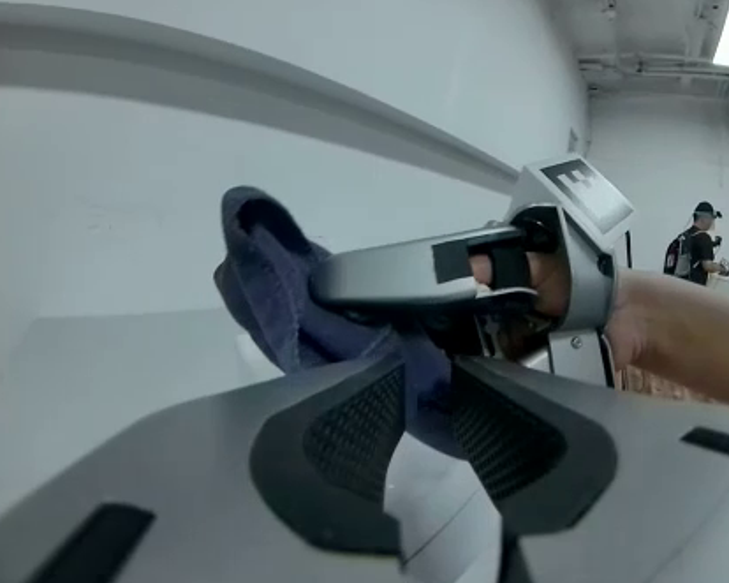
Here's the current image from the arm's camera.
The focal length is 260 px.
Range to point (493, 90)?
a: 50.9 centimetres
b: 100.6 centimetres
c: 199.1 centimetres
b
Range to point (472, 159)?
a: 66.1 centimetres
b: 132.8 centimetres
b
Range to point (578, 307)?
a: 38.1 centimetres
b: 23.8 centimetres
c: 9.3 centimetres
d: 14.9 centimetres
c
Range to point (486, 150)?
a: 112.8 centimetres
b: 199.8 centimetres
a
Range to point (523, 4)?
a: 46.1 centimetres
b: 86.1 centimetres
b
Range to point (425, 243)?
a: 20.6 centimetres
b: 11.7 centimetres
b
